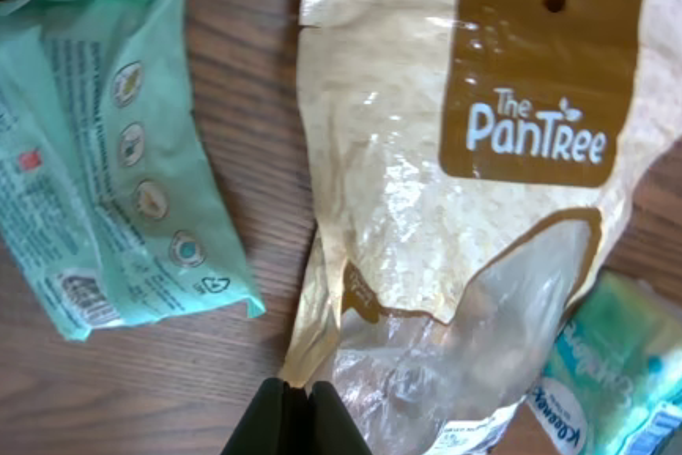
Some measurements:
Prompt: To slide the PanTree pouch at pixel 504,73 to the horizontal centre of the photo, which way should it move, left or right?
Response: Left.

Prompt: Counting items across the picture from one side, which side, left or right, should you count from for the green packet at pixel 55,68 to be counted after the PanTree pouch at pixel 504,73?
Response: Right.

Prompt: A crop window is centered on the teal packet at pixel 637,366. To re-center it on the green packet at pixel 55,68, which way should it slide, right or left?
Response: Left.

